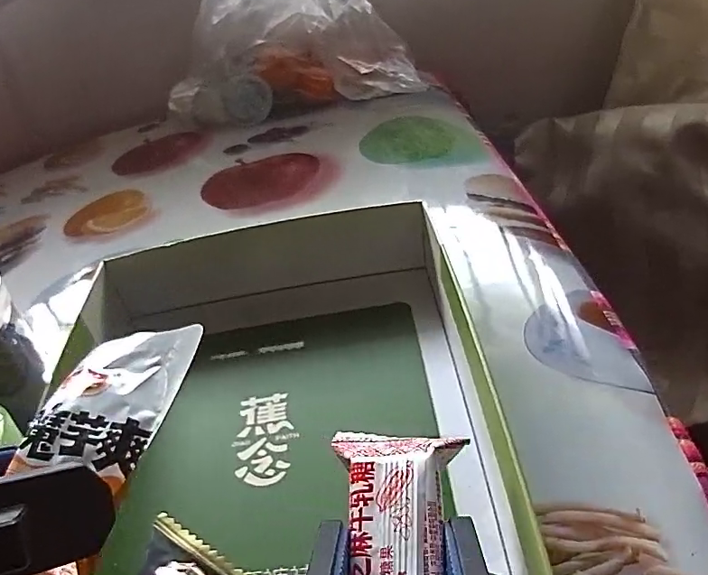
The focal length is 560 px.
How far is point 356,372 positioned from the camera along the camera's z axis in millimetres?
206

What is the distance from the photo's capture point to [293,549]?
0.150 meters

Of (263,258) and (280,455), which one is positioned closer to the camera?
(280,455)

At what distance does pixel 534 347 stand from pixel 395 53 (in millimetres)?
322

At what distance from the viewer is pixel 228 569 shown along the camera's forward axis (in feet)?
0.426

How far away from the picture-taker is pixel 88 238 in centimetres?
35.3

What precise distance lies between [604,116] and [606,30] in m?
0.133

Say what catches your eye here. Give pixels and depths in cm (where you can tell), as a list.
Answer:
- box (483, 356)
- pouch (104, 428): 12.3 cm

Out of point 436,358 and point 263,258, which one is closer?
point 436,358

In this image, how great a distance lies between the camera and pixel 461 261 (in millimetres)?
257

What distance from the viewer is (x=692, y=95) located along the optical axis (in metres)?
0.500

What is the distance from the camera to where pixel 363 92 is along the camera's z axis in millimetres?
439

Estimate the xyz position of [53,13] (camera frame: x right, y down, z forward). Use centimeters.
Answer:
(-33.8, -32.7, 51.1)

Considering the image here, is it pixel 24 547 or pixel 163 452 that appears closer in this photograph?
pixel 24 547

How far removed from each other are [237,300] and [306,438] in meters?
0.089

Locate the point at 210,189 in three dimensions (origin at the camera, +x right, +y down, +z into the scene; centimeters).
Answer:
(-9.9, -7.1, 37.6)

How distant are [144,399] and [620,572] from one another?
0.137 meters

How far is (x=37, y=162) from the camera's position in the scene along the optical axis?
55.1 centimetres
